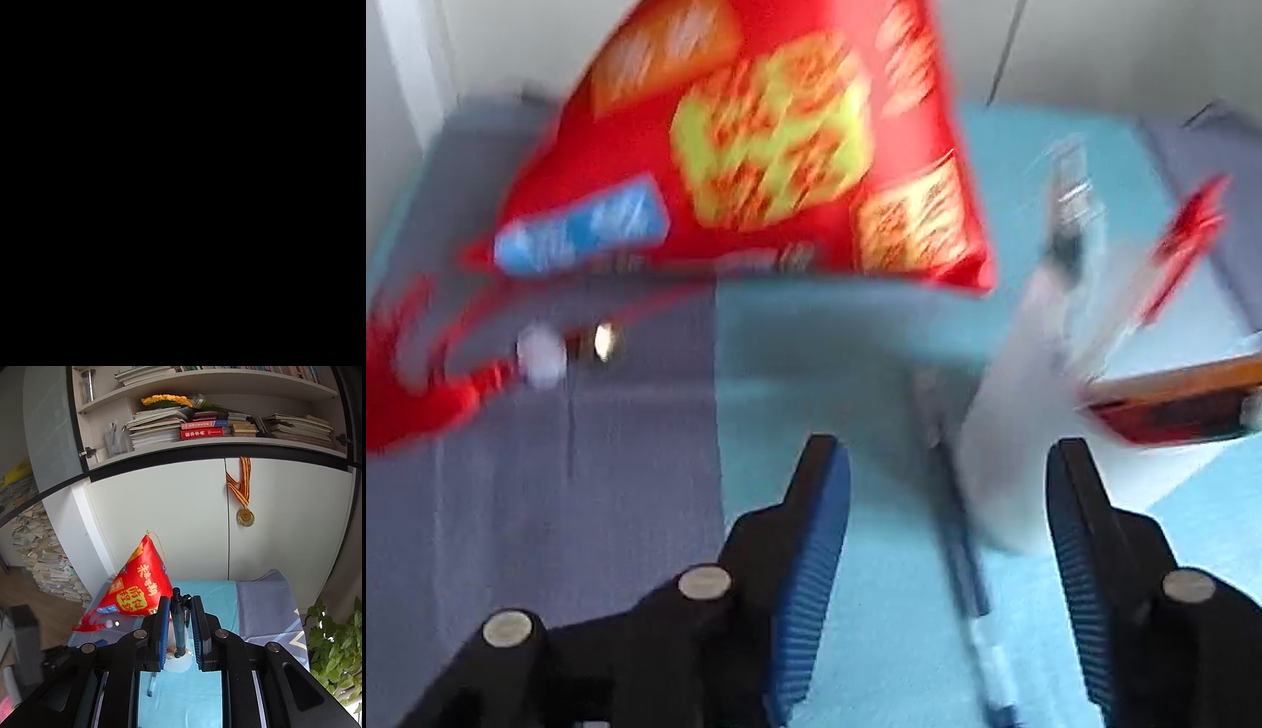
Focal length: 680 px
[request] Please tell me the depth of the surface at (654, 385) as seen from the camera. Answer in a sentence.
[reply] That's 26 cm.
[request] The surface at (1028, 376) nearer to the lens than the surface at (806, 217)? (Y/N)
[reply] Y
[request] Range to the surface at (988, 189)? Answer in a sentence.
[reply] It's roughly 33 cm from the lens.
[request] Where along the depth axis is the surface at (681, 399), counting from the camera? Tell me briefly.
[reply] 25 cm or so.
